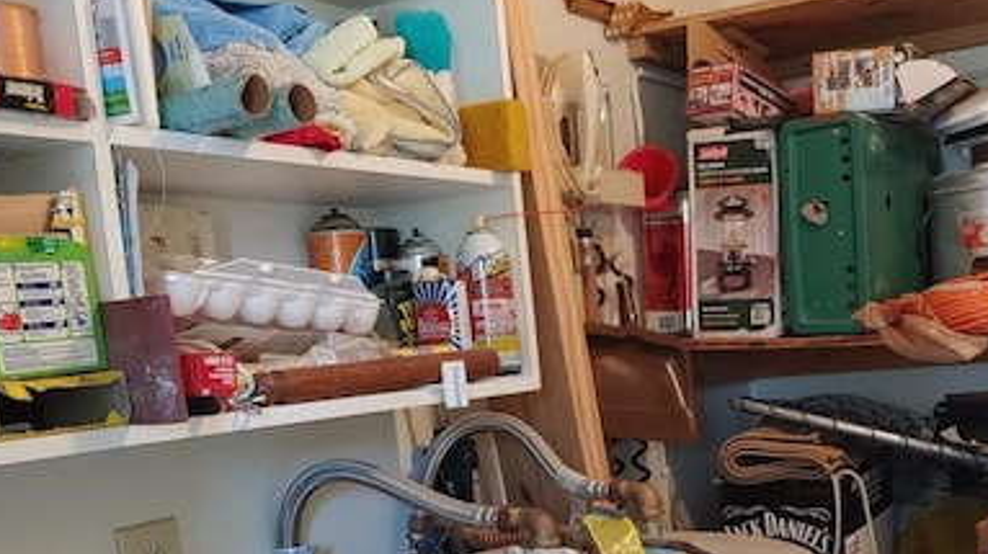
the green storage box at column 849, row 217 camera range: 2.4 m
